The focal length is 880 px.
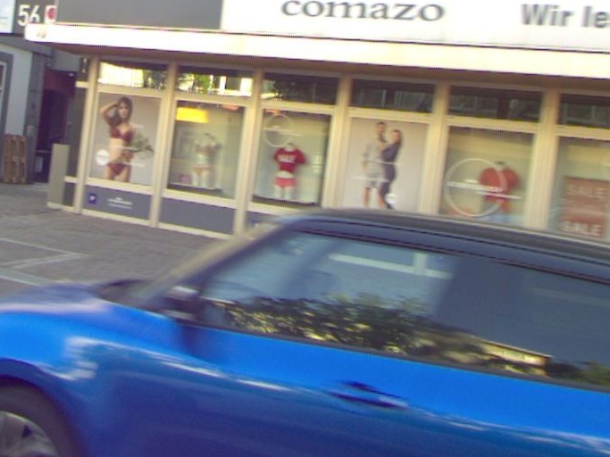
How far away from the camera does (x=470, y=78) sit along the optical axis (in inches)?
499

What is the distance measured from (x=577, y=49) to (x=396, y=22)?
7.19ft

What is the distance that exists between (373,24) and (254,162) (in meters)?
3.13

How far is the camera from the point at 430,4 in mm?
11992

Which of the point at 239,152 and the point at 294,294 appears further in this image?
the point at 239,152

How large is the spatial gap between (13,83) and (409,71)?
1233 centimetres

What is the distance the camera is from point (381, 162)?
13.6m

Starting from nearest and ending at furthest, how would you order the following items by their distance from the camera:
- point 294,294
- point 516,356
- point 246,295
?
point 516,356 → point 246,295 → point 294,294

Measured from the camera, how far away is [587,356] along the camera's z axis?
118 inches

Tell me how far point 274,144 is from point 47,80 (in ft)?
35.2

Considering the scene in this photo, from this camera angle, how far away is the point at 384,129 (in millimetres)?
13582

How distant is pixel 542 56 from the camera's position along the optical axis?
1138cm

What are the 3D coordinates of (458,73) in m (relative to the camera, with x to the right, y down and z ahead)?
(1.98, -2.01, 12.33)

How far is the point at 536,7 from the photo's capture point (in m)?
11.6

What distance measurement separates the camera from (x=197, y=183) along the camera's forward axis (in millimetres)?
14815

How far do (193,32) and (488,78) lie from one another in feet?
13.7

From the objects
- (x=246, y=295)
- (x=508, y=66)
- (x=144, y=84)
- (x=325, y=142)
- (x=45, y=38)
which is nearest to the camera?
(x=246, y=295)

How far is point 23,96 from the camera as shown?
21.7 meters

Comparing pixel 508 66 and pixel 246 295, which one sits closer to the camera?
pixel 246 295

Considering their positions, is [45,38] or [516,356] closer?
[516,356]

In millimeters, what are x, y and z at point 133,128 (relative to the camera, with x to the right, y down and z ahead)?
(-2939, -1636, 14838)

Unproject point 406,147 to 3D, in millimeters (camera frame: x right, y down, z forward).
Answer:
(1426, -1162, 13501)

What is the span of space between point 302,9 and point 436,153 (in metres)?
2.81
